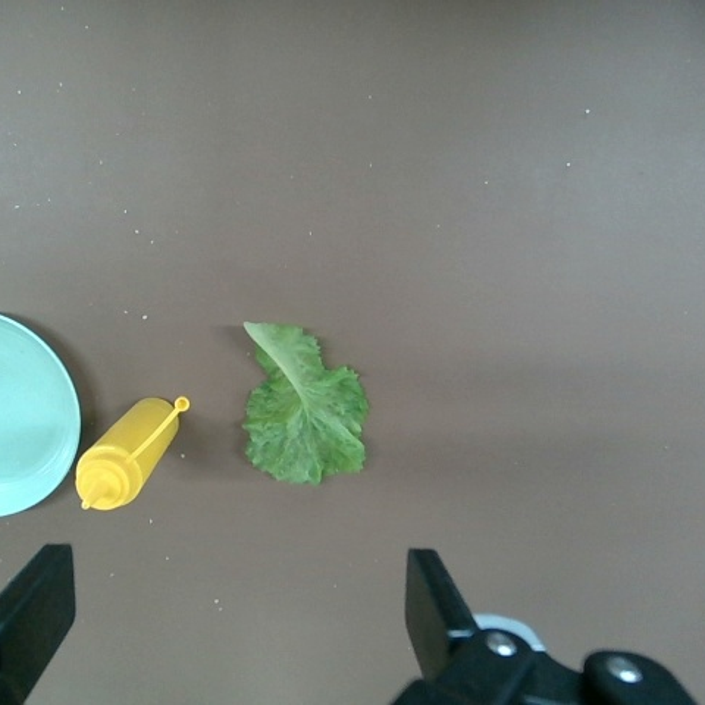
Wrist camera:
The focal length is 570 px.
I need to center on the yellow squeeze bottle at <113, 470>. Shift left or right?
Should be left.
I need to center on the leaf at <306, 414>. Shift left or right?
Should be right.
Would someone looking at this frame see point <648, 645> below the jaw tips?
Yes.
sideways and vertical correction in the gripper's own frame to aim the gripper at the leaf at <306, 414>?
It's 3.5 centimeters to the right and 3.6 centimeters down.
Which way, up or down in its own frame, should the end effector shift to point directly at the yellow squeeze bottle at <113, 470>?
Go down.
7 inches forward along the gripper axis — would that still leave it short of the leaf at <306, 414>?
Yes.
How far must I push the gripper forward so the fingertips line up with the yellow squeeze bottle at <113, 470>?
Roughly 22.2 centimeters ahead of the tips.
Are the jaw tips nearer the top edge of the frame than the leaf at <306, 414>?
No.
